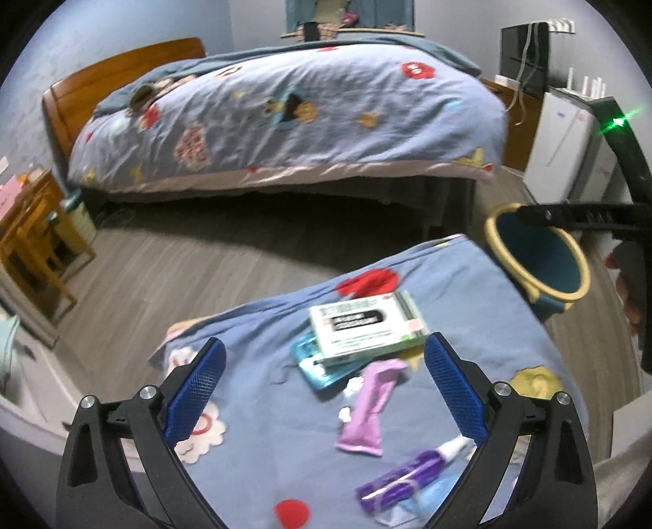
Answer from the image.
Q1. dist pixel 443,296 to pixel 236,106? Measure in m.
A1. 0.653 m

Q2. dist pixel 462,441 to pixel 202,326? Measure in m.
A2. 0.342 m

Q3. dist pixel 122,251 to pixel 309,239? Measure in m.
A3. 0.813 m

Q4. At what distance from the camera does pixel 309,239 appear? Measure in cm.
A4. 76.0 cm

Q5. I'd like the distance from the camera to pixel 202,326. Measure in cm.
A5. 30.0 cm

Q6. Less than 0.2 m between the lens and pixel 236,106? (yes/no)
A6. No

